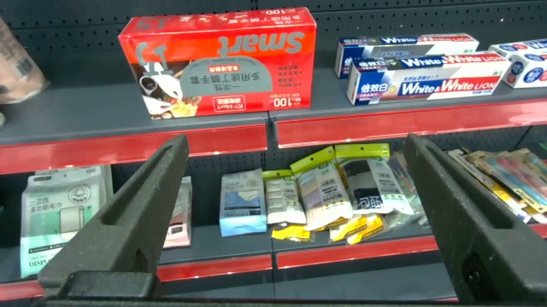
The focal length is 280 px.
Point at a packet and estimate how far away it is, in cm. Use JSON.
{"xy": [285, 211], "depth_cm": 77.0}
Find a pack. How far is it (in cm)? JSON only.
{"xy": [242, 188], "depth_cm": 80.4}
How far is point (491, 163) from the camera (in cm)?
87.5
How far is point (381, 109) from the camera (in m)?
0.43
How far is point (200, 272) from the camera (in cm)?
72.7
